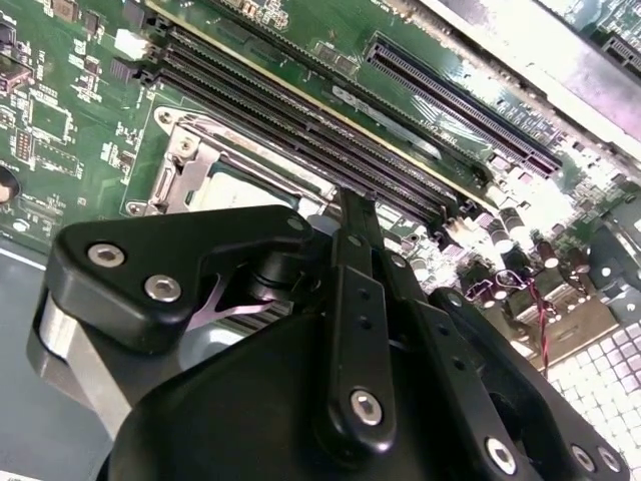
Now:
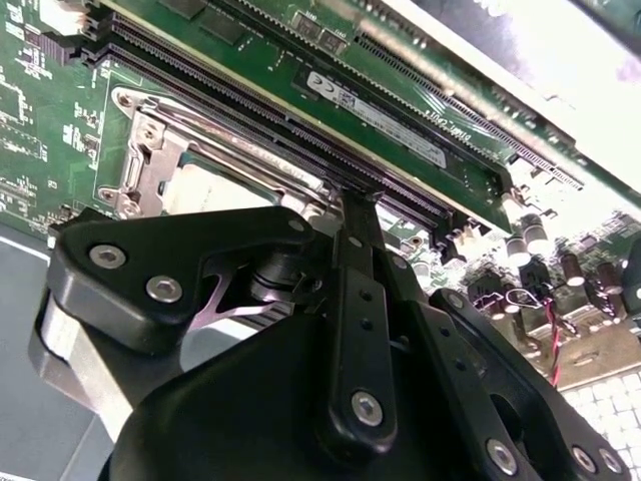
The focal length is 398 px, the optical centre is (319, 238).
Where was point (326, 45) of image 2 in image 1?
[341, 68]
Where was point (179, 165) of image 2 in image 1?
[209, 175]
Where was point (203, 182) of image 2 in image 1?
[230, 189]
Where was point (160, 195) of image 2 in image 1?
[187, 205]
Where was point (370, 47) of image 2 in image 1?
[379, 66]
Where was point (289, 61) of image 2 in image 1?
[316, 77]
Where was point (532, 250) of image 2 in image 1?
[513, 236]
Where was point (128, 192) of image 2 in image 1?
[157, 204]
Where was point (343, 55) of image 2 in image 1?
[355, 75]
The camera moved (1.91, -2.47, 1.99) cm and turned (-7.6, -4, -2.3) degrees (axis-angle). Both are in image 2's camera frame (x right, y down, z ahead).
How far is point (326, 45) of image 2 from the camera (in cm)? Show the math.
Same point in image 1: (341, 68)
Lens distortion: small
Without the rotation = (341, 68) rotated by (7.6, 4, 2.3) degrees = (380, 2)
Disparity in x = 380 - 326 = 54 px
Pixels from centre = 380 - 319 = 61 px
Depth = (focal length * move right - pixels from centre * move ahead) / disparity = (398 * 1.91 - 61 * 1.99) / 54 = (760.18 - 121.39) / 54 = 638.79 / 54 = 11.8 cm
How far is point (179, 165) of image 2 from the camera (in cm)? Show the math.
Same point in image 1: (209, 175)
Lens distortion: small
Without the rotation = (209, 175) rotated by (7.6, 4, 2.3) degrees = (239, 117)
Disparity in x = 239 - 179 = 60 px
Pixels from centre = 239 - 319 = -80 px
Depth = (focal length * move right - pixels from centre * move ahead) / disparity = (398 * 1.91 - (-80) * 1.99) / 60 = (760.18 - (-159.2)) / 60 = 919.38 / 60 = 15.3 cm
